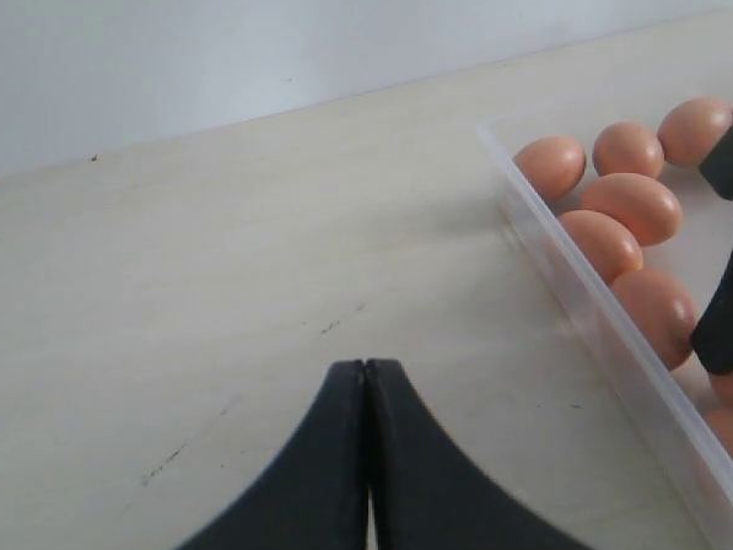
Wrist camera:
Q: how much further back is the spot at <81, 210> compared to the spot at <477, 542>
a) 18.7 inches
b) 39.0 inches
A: a
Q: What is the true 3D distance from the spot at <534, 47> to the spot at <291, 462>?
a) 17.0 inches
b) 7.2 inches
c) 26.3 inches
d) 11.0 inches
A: c
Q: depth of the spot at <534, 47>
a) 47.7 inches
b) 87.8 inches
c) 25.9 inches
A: c
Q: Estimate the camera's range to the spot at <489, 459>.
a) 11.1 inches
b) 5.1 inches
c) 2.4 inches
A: a
